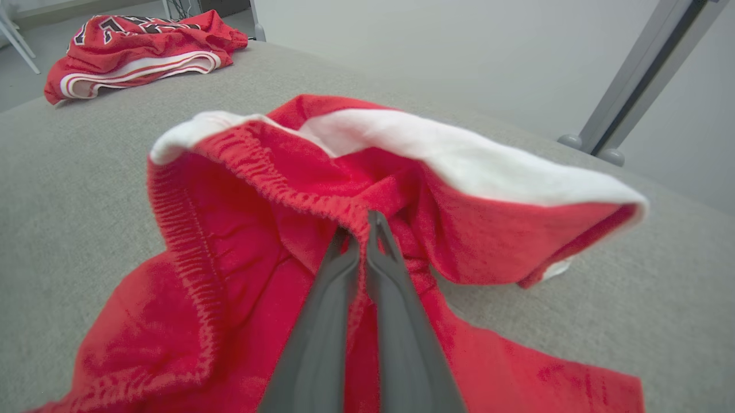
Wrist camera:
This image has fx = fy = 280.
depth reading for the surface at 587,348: 127 mm
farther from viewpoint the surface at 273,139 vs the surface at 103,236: the surface at 103,236
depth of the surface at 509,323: 134 mm
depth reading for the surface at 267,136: 111 mm
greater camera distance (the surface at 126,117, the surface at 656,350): the surface at 126,117
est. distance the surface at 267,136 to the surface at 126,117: 256 mm
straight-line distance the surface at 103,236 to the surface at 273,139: 147 mm
